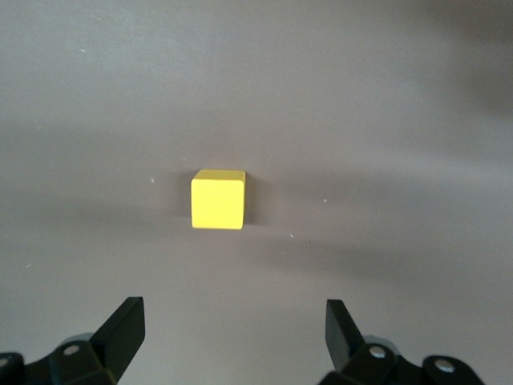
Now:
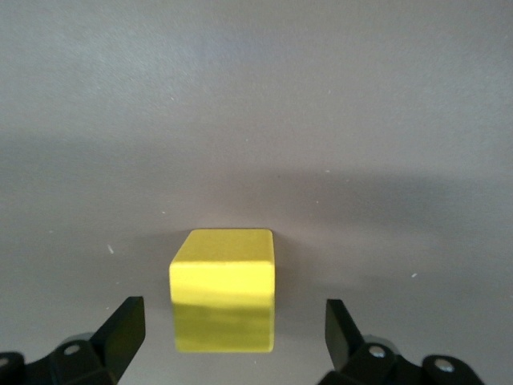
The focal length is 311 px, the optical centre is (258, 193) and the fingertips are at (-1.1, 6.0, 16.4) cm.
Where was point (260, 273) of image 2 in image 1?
[236, 186]
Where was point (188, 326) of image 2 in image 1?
[199, 213]
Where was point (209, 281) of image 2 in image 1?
[211, 190]
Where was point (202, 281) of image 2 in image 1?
[207, 189]
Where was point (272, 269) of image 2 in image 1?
[243, 184]
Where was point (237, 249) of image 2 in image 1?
[226, 176]
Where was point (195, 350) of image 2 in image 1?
[202, 226]
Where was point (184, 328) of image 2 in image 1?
[197, 214]
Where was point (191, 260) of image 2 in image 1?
[202, 178]
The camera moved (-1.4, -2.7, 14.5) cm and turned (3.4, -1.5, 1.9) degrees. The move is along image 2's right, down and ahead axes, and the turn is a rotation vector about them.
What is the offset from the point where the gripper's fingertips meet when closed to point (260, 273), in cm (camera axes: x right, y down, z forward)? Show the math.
Same point in image 1: (236, 186)
Lens distortion: small
Corrected for the turn = (236, 186) rotated by (-3.4, 1.5, -1.9) degrees = (244, 205)
Disparity in y = 205 - 273 = -68 px
Pixels from centre = 205 - 193 = 12 px
Depth = (focal length * move down - pixels from centre * move ahead) / disparity = (311 * (-2.7) - 12 * 14.5) / (-68) = (-839.7 - 174) / (-68) = -1013.7 / (-68) = 14.9 cm
Right of the camera = (x - centre x) * depth / focal length = (260 - 258) * 14.9 / 311 = 0.1 cm
Down from the camera = (y - centre y) * depth / focal length = (273 - 193) * 14.9 / 311 = 3.8 cm
Offset = (right, down, depth) - fingertips = (0.1, 3.8, 14.9) - (-1.1, 6.0, 16.4) = (1.2, -2.2, -1.5) cm
Between the fingers? no
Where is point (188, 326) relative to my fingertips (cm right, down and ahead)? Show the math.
Same point in image 1: (199, 213)
Lens distortion: small
Corrected for the turn = (199, 213) rotated by (-3.4, 1.5, -1.9) degrees = (208, 233)
Disparity in y = 233 - 326 = -93 px
Pixels from centre = 233 - 193 = 40 px
Depth = (focal length * move down - pixels from centre * move ahead) / disparity = (311 * (-2.7) - 40 * 14.5) / (-93) = (-839.7 - 580) / (-93) = -1419.7 / (-93) = 15.3 cm
Right of the camera = (x - centre x) * depth / focal length = (188 - 258) * 15.3 / 311 = -3.4 cm
Down from the camera = (y - centre y) * depth / focal length = (326 - 193) * 15.3 / 311 = 6.5 cm
Offset = (right, down, depth) - fingertips = (-3.4, 6.5, 15.3) - (-1.1, 6.0, 16.4) = (-2.3, 0.5, -1.1) cm
Between the fingers? maybe
